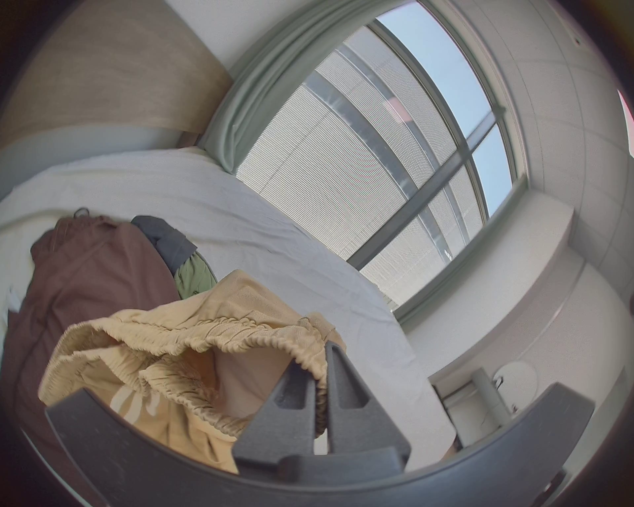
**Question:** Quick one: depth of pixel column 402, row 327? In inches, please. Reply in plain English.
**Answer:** It's 75.0 inches away.

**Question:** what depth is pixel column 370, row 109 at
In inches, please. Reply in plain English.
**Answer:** Roughly 38.8 inches.

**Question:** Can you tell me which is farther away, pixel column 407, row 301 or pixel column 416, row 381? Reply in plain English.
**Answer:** That would be pixel column 407, row 301.

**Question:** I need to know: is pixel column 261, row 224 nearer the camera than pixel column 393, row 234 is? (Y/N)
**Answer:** Y.

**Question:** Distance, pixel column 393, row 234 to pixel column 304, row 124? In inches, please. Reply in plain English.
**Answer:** Around 44.7 inches.

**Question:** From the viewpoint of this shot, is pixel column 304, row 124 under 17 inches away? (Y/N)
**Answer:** N.

